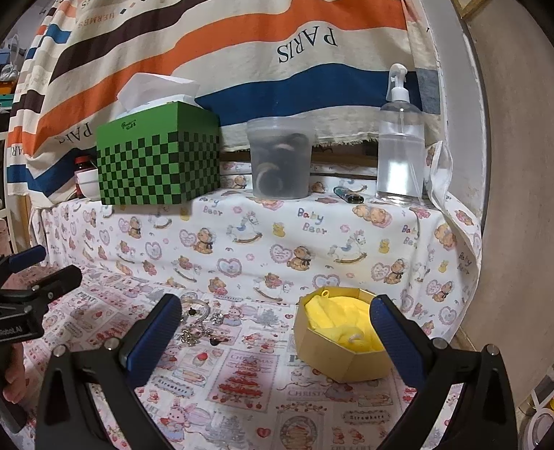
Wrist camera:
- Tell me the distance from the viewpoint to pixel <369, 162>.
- ~34.4 cm
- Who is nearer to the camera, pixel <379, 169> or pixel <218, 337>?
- pixel <218, 337>
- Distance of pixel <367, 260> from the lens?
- ~25.1 cm
